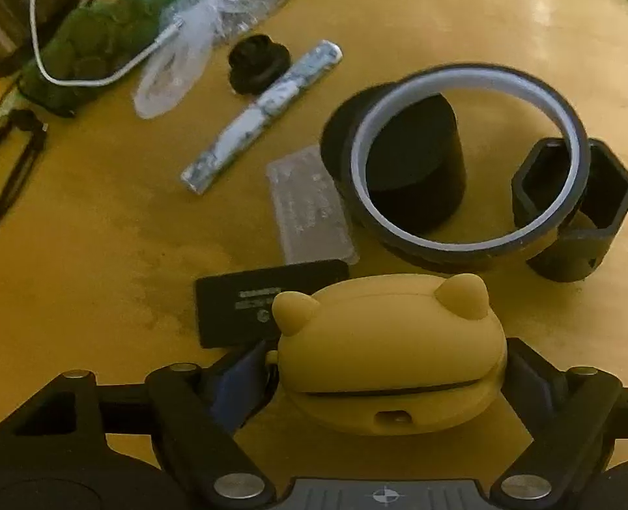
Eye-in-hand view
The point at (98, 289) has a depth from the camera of 0.27 m.
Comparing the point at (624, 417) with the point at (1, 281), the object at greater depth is the point at (1, 281).
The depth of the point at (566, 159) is 0.16 m.
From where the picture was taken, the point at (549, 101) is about 0.16 m away.
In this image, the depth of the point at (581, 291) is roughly 0.18 m.
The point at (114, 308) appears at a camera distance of 0.26 m.
